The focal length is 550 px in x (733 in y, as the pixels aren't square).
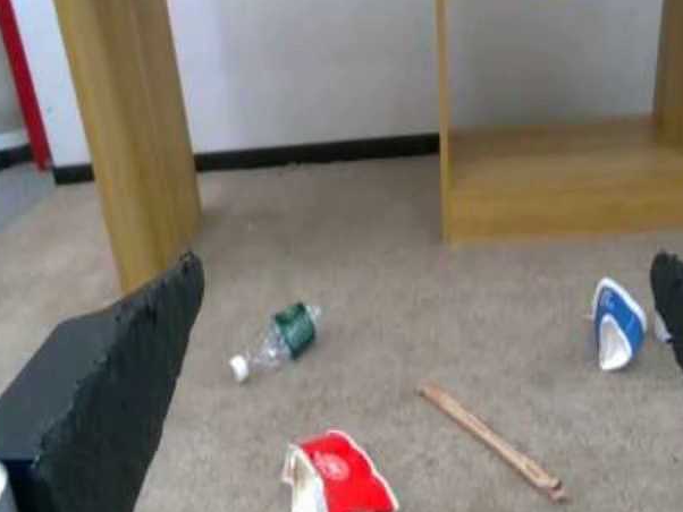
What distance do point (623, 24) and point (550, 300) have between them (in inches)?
31.77

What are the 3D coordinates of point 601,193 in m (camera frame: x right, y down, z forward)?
(0.553, -0.100, 1.116)

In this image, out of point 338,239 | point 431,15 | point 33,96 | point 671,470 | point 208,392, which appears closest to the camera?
point 671,470

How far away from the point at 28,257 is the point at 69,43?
572 mm

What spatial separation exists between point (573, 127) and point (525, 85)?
7.40 inches

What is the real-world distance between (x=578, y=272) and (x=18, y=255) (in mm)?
1339

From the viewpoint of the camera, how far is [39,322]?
116.8 centimetres

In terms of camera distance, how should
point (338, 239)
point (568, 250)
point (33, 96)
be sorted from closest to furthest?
point (568, 250), point (338, 239), point (33, 96)

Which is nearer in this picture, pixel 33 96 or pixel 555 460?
pixel 555 460

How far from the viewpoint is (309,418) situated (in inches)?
32.47

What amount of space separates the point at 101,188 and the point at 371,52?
80.9cm

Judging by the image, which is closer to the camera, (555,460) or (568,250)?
(555,460)

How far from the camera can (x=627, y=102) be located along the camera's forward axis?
4.894ft

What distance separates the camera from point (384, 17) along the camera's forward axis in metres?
1.555

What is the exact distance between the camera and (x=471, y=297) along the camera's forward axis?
39.98 inches

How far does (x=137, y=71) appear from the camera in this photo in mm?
1224

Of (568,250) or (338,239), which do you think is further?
(338,239)

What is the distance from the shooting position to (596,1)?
1.435 metres

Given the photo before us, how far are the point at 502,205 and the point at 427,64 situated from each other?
545 millimetres

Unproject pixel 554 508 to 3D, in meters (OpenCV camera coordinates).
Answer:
(0.260, 0.231, 0.638)

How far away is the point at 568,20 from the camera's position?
145.9cm

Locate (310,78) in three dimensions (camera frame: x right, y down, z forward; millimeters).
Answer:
(-88, -393, 1638)

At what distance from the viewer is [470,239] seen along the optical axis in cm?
118.8
